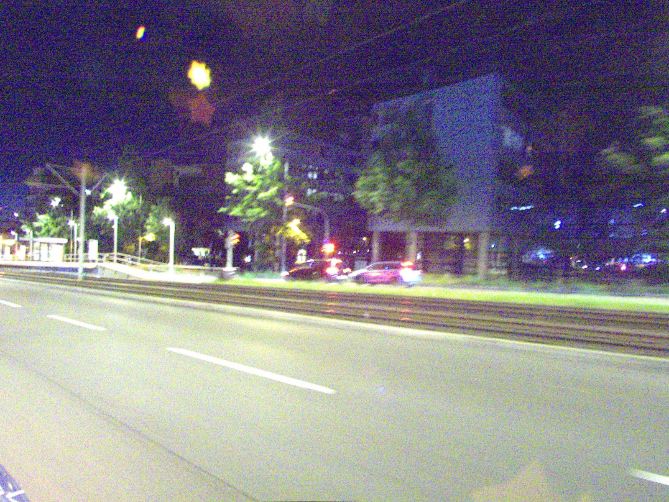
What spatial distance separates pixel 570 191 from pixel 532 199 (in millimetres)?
16950

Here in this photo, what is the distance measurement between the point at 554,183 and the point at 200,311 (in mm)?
52995

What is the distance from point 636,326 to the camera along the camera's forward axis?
901 centimetres

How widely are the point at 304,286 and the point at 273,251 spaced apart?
22.0 meters

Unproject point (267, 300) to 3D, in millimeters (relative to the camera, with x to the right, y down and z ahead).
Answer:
(-2196, 1582, 13479)

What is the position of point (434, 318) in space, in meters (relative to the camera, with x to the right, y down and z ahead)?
(2.29, 1.52, 9.81)

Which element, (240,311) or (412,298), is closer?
(240,311)

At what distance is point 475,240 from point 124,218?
49.0m

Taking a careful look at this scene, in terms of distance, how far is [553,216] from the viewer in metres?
49.6

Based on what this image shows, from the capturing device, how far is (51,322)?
347 inches

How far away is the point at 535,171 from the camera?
157ft

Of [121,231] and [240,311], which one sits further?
[121,231]

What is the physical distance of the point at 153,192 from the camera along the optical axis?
60709 millimetres

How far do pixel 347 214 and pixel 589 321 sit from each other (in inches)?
2411

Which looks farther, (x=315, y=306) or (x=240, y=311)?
(x=315, y=306)

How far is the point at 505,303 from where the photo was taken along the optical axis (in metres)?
13.0

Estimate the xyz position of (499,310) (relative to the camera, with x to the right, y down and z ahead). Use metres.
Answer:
(4.20, 1.47, 10.87)

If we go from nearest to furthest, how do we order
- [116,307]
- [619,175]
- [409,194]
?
1. [116,307]
2. [619,175]
3. [409,194]

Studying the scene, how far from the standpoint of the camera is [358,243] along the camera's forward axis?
73.9m

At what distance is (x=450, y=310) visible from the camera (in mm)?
11485

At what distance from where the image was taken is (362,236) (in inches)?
2678

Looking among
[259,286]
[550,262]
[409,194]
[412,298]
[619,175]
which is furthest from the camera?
[550,262]

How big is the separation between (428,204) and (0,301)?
938 inches
